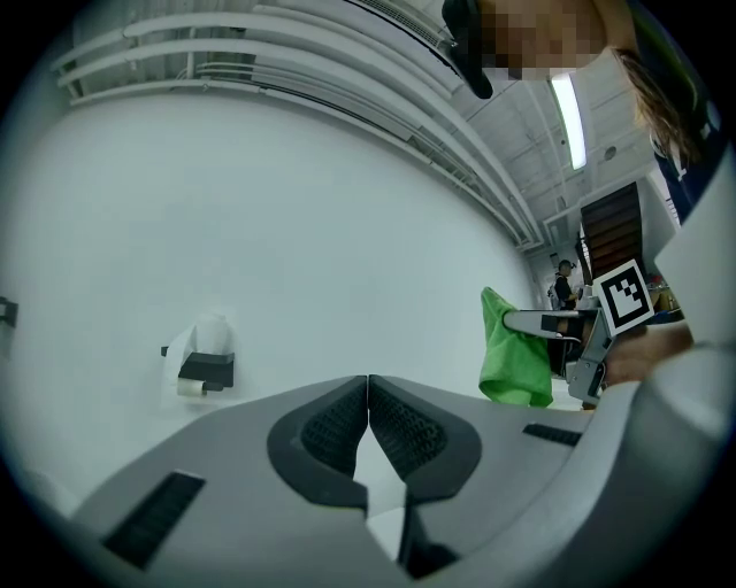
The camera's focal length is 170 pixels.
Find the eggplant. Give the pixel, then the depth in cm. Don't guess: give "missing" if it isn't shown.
missing
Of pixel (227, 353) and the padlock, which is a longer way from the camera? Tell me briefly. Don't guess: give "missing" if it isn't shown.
missing
